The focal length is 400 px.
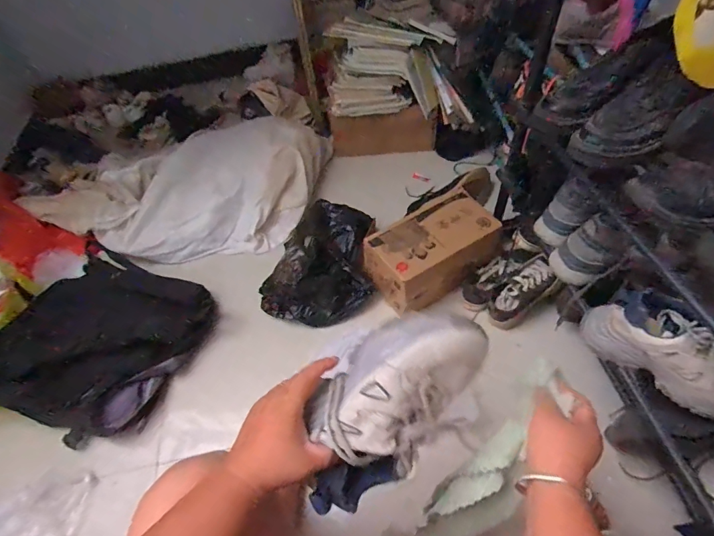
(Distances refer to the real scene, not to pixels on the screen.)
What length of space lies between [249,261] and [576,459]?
0.966 meters

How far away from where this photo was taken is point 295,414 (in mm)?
407

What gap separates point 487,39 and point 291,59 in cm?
64.8

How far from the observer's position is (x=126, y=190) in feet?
4.485

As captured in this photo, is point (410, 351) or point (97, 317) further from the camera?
point (97, 317)

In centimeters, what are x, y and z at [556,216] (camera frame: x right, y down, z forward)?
(37.4, -9.7, 75.0)

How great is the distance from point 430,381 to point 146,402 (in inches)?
32.74

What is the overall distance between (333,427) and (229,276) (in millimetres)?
849

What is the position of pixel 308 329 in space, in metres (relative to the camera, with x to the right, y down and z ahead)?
(-0.128, 0.162, 1.057)

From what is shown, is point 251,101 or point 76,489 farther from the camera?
point 251,101

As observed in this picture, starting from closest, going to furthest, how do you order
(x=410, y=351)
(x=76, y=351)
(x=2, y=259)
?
(x=410, y=351), (x=76, y=351), (x=2, y=259)

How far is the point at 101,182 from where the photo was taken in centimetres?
132.9

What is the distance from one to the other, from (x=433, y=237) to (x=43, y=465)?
39.57 inches

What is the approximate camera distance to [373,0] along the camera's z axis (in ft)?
4.382

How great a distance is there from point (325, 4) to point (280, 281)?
2.961ft

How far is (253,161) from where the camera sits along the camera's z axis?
1.401m

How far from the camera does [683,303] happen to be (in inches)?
21.96

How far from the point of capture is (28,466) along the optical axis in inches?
34.44

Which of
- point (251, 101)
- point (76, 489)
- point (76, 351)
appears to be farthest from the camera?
point (251, 101)

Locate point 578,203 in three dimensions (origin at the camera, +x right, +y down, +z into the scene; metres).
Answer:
(0.399, -0.115, 0.718)

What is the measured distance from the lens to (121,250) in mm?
1197

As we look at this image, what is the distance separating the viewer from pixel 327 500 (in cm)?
39.6
